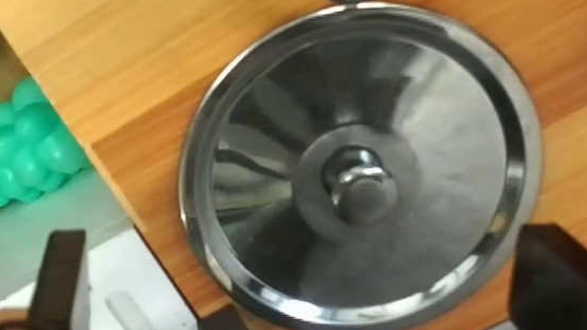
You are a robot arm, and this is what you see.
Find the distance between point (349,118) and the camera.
21.4 centimetres.

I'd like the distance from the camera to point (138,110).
21.3 centimetres.

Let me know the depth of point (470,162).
21.9 centimetres.

